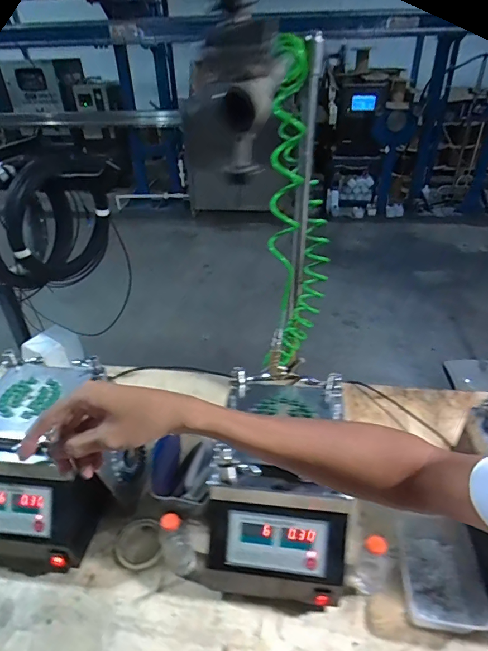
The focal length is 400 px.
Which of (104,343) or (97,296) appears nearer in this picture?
(97,296)

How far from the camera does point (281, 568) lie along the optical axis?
63.7cm

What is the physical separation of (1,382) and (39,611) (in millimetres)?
404

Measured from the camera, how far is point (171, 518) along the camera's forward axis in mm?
676

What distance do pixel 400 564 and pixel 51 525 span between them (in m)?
0.61

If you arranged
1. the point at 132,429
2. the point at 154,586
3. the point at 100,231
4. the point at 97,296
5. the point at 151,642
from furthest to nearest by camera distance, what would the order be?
the point at 97,296, the point at 100,231, the point at 154,586, the point at 151,642, the point at 132,429

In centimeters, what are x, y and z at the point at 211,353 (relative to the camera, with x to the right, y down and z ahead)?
(-19.9, 17.2, 245.6)

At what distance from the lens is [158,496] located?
30.83 inches

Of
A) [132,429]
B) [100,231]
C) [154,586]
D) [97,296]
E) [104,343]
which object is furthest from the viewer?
[104,343]

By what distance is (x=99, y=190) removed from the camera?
1.16 meters

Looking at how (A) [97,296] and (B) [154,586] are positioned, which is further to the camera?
(A) [97,296]

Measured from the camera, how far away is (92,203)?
3.795ft

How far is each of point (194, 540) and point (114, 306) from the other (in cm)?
158.9

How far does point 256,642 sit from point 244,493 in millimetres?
254

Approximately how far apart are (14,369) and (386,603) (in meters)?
0.80

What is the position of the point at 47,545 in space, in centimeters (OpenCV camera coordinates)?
(-33.5, 37.5, 68.9)

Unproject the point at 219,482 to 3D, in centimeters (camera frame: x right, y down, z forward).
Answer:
(-3.7, 24.0, 62.1)

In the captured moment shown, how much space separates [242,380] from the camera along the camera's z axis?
75.4 cm

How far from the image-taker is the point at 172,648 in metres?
0.65

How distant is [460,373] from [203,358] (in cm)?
145.1

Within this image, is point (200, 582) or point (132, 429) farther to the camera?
point (200, 582)

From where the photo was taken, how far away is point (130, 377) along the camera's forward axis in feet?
3.78

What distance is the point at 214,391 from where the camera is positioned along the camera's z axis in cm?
111.7
